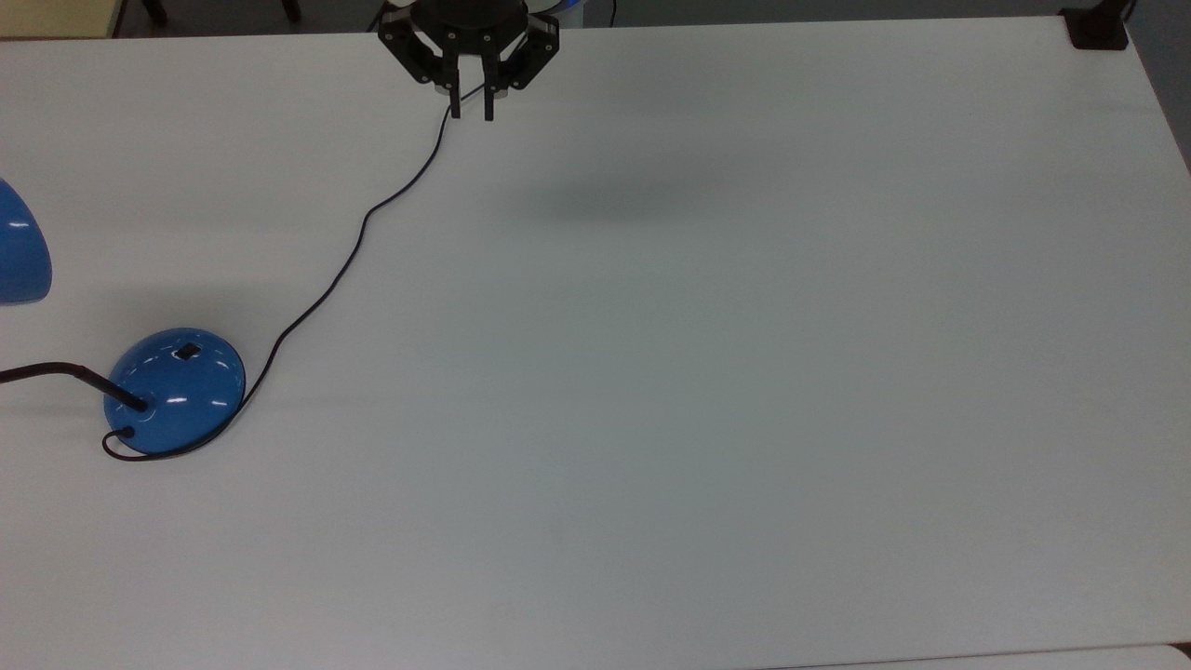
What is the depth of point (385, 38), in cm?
60.2
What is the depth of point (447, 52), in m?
0.611
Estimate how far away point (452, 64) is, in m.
0.623
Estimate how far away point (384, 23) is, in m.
0.598
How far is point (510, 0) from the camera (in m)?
0.559
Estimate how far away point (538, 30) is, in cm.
61.1
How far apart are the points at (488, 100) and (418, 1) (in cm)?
10.7
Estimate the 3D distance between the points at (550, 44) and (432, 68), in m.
0.097
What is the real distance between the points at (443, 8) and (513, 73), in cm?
10.1
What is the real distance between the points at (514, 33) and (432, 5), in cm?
7.0
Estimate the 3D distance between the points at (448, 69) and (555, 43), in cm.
8.4
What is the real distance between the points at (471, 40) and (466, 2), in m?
0.067
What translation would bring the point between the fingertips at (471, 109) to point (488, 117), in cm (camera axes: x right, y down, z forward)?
1.5, 0.9, -0.6
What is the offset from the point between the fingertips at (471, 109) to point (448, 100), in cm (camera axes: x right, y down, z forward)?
-1.5, -0.1, -2.1
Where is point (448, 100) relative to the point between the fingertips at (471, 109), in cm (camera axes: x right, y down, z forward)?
-1.5, -0.2, -2.2
